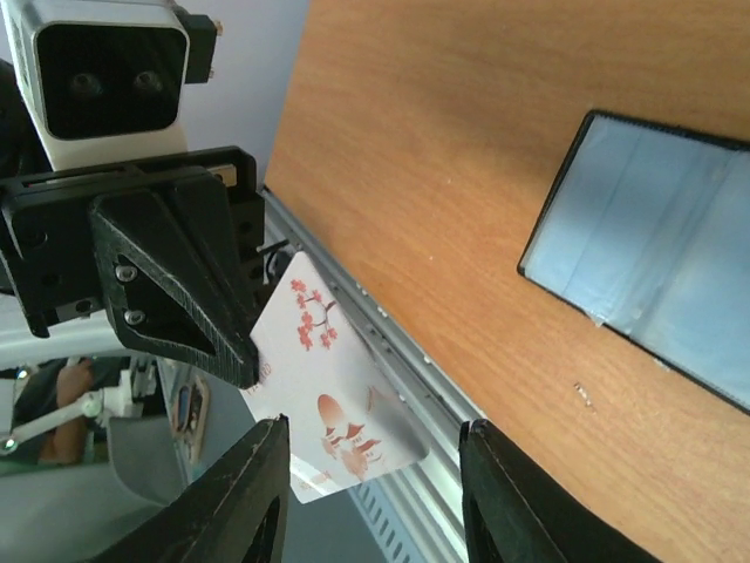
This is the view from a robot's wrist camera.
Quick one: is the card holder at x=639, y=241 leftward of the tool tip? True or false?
False

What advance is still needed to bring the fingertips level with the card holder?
14.2cm

